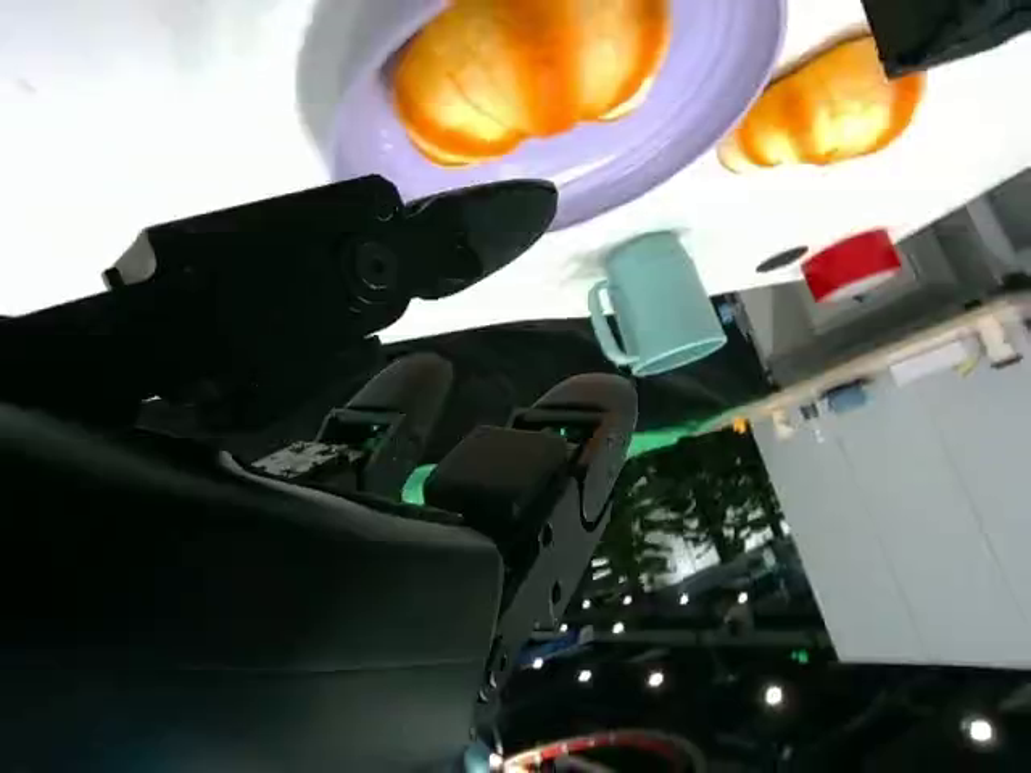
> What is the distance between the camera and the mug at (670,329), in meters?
0.462m
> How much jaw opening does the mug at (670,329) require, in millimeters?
87mm
